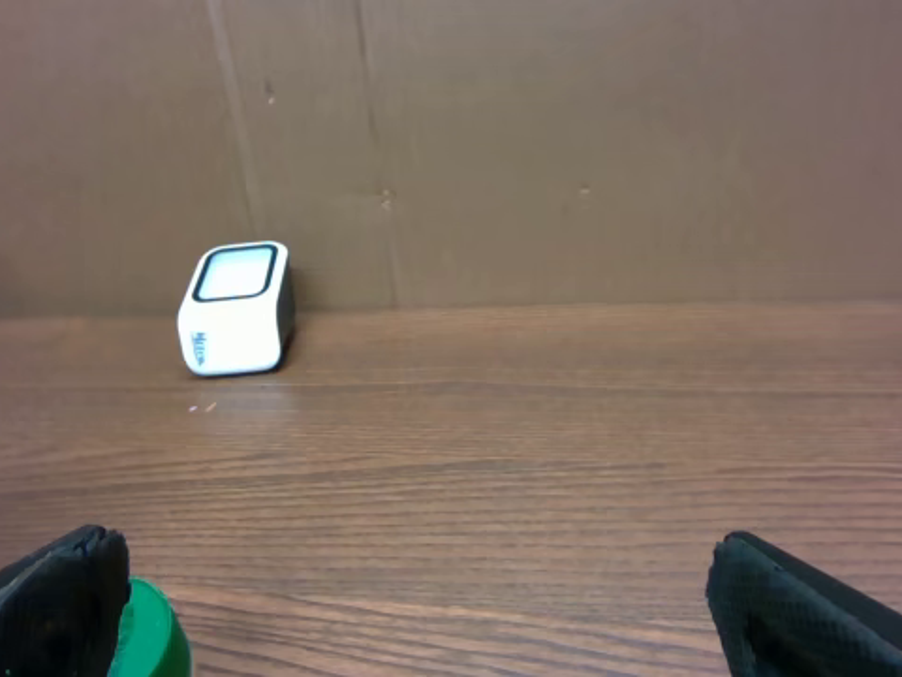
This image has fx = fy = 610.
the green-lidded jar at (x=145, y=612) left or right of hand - left
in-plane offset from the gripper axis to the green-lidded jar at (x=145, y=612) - 3.9 inches left, 4.3 inches down
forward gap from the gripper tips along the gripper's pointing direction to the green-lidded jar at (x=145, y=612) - 3.3 inches
